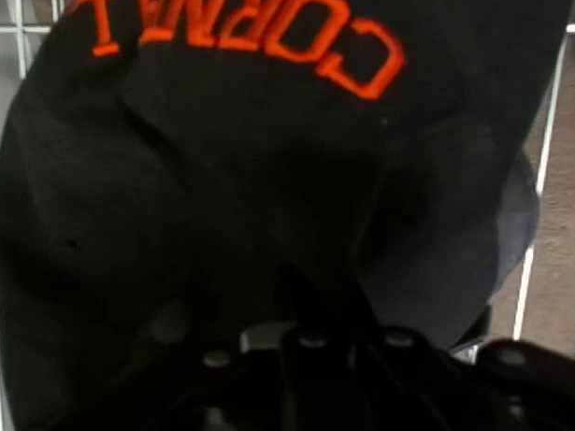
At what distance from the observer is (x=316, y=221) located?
0.16 meters

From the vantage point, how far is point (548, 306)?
1.35 meters

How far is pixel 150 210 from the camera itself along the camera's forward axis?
0.540ft

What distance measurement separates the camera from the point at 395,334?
0.435ft

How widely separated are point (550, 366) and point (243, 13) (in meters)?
0.10

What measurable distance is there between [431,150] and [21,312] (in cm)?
10.9

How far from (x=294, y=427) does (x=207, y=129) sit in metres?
0.09

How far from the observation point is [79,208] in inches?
6.60

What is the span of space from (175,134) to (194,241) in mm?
26

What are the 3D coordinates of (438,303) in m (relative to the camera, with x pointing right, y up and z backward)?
(0.037, -0.022, -0.176)

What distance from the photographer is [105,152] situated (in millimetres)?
166

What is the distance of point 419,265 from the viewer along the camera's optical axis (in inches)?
6.78

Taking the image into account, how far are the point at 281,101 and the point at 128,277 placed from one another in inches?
2.22

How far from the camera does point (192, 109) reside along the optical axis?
0.16 meters

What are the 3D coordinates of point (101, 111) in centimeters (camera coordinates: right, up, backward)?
(-4.6, 2.6, -16.6)

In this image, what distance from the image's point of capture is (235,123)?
0.16m

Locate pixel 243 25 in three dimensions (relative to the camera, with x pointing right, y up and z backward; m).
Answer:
(-0.011, 0.045, -0.165)

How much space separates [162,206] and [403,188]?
0.188ft
